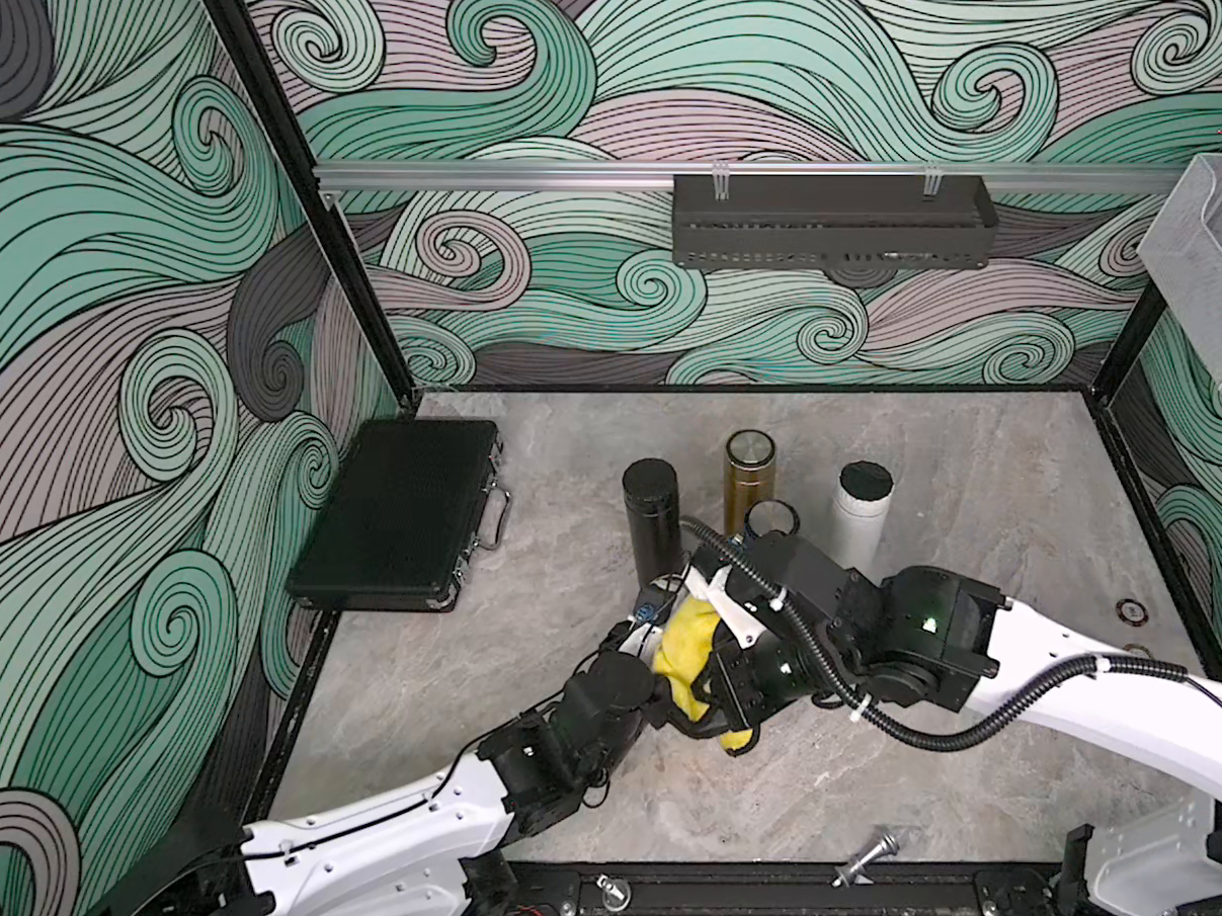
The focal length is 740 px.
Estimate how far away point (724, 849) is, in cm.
79.4
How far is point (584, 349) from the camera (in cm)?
124.4
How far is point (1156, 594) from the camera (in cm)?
99.2
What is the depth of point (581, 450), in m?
1.158
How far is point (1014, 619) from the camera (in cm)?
46.2
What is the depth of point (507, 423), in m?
1.200
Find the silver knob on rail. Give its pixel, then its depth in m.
(617, 897), 0.725 m
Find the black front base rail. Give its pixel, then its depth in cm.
(664, 901), 76.1 cm
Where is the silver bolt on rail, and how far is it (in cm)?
(857, 870), 76.7 cm
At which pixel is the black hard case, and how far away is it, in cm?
(409, 498), 102.3 cm
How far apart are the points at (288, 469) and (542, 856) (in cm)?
58.0
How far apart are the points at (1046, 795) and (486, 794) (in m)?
0.618
